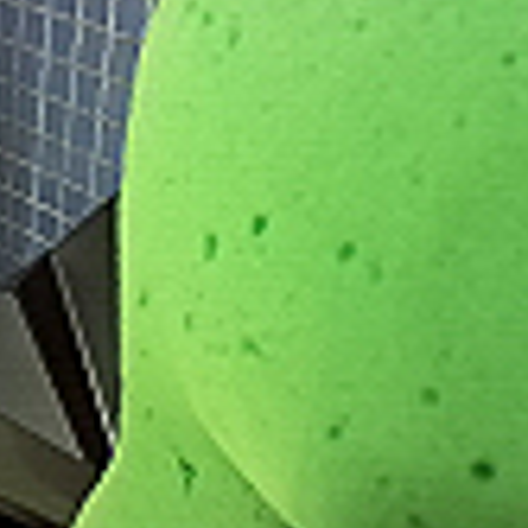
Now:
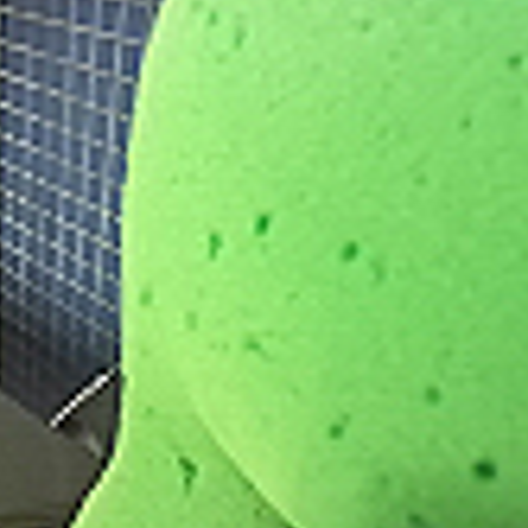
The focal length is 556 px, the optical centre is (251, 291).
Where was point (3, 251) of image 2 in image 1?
out of view
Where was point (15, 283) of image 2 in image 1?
out of view
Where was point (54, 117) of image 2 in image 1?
out of view
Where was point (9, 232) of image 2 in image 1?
out of view
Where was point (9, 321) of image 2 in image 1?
out of view
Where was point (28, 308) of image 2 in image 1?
out of view
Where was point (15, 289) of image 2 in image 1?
out of view
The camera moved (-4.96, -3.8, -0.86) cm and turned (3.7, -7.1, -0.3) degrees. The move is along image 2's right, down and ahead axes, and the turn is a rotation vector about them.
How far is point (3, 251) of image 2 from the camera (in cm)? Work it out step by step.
Same point in image 1: out of view, so can't triangulate
Depth by eye ≈ 112.6 cm
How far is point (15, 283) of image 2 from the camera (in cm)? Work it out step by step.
Same point in image 1: out of view, so can't triangulate
Depth by eye ≈ 112.7 cm
